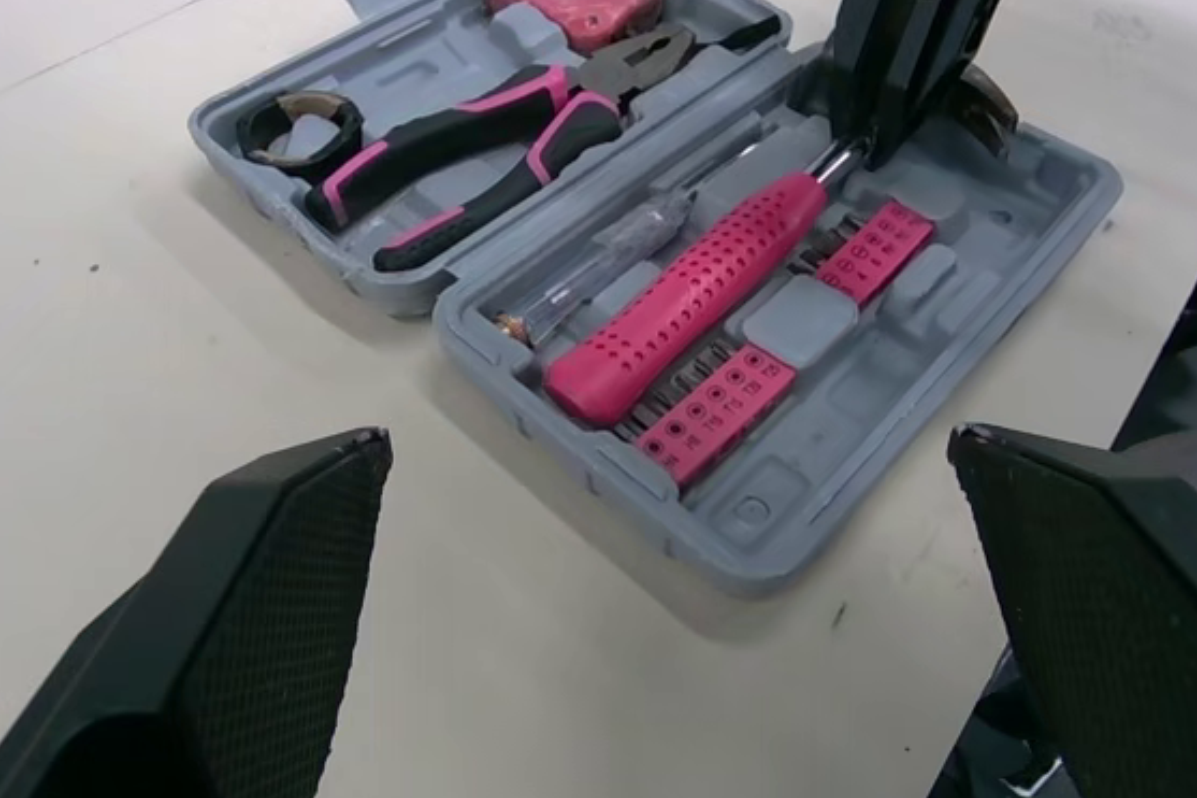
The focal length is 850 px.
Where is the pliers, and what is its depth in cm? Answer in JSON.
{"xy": [564, 112], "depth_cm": 28.5}
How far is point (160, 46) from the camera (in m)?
0.35
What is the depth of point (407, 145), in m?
0.28
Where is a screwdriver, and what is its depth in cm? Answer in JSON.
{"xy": [598, 381], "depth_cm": 21.7}
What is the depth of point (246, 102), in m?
0.29
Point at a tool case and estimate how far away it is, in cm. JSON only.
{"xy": [736, 123], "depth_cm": 28.9}
